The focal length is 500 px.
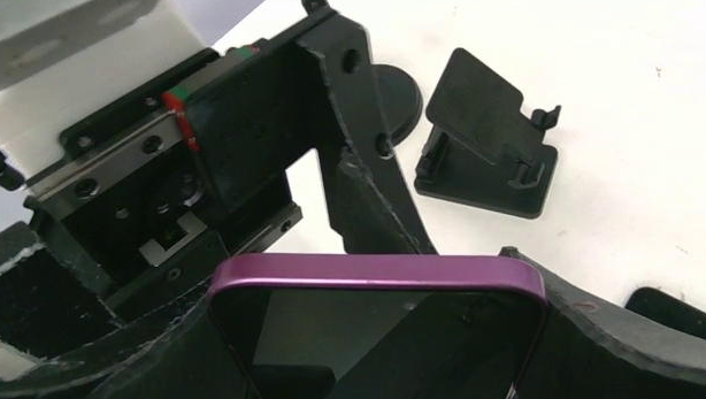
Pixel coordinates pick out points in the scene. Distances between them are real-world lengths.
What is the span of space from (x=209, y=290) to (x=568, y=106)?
1.401ft

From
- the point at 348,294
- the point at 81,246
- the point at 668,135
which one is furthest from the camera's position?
the point at 668,135

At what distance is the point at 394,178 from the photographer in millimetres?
172

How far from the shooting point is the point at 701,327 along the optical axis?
0.313 meters

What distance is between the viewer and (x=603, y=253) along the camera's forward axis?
36.7cm

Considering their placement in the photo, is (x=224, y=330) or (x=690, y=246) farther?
(x=690, y=246)

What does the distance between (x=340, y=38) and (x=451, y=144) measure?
12.72 inches

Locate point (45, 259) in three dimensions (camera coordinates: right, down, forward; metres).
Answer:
(-0.070, 0.014, 0.117)

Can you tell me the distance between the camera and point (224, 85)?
14.2 centimetres

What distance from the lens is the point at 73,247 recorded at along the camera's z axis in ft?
0.434

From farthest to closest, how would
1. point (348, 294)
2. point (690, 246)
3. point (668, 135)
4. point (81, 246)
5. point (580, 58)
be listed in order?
1. point (580, 58)
2. point (668, 135)
3. point (690, 246)
4. point (81, 246)
5. point (348, 294)

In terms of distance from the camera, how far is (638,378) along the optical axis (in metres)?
0.073

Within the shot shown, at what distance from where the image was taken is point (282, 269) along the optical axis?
9.6cm

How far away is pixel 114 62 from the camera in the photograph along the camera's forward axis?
0.133m

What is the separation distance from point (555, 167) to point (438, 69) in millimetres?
174

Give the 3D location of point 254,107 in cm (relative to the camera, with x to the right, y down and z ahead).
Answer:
(-3.0, -2.8, 15.3)

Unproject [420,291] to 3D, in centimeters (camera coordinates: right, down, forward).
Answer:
(1.3, 1.8, 9.5)

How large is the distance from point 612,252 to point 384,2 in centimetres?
40.8

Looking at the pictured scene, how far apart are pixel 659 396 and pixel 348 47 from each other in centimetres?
11.9

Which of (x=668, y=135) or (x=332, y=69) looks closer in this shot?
(x=332, y=69)

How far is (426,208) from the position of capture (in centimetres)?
44.1

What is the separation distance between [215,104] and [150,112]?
18mm

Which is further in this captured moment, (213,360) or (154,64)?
(154,64)
